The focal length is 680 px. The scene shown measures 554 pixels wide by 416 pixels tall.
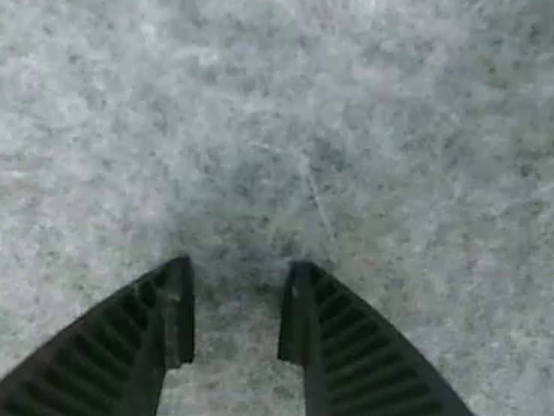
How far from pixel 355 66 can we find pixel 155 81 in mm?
33

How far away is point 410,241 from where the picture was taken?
0.401 feet

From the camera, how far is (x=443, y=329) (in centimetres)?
12.8

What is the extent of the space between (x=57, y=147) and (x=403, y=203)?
0.060 m

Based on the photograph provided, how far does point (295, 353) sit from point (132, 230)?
0.113ft

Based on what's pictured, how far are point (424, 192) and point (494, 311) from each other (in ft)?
0.089

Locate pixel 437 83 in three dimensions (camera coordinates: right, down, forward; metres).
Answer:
(0.027, -0.021, 0.114)

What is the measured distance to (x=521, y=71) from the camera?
0.377 ft

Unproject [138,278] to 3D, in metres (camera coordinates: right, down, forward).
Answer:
(-0.023, 0.012, 0.115)

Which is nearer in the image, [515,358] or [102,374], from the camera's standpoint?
[102,374]

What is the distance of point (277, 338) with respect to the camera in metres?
0.125

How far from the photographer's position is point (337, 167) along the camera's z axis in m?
0.117

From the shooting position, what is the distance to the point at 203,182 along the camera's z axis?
0.379 feet

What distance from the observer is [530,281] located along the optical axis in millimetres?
127

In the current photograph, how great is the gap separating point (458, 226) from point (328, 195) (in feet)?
0.080

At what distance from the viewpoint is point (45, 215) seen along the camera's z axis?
114 millimetres

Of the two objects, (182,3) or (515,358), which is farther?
(515,358)

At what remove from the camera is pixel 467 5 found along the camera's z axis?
11.1cm

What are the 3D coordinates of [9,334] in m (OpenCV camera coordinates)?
(-0.047, 0.022, 0.120)

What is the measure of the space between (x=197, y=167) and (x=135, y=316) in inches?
1.05
